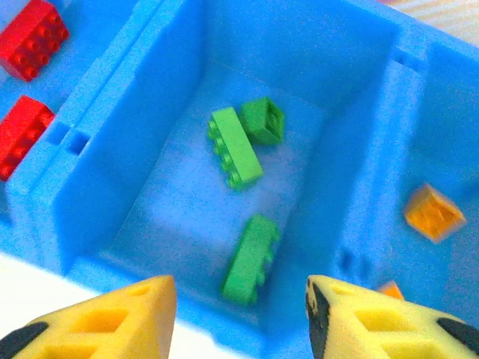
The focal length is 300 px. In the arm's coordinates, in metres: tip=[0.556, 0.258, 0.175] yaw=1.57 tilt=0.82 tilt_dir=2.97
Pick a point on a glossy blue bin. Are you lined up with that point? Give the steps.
Glossy blue bin: at (359, 149)
Spot straight below the gripper: (207, 288)
Gap right in the image ~ 0.080 m
Gap up in the image ~ 0.075 m
Image right, in the arm's axes = (cos(yaw), sin(yaw)) = (cos(1.57), sin(1.57)) = (0.001, 1.000)
Image up, in the arm's axes = (-sin(yaw), cos(yaw)) = (-1.000, 0.001)
Move = gap right * image right + gap up * image up = 0.080 * (0.001, 1.000) + 0.075 * (-1.000, 0.001) = (-0.075, 0.080) m
Target = tip + move = (0.556, 0.258) + (-0.075, 0.080) = (0.481, 0.338) m
Length of the move = sqrt((-0.075)**2 + 0.080**2) = 0.110 m
Lined up (within 0.02 m)? 0.110 >= 0.02, so no
